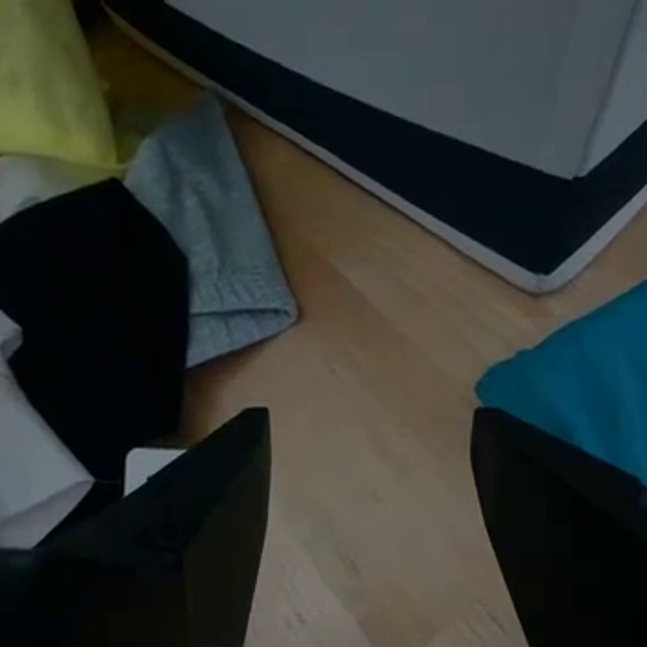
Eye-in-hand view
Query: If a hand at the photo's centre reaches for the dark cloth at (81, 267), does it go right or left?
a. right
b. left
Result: b
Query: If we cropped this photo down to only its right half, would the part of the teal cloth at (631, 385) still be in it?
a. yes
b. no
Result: a
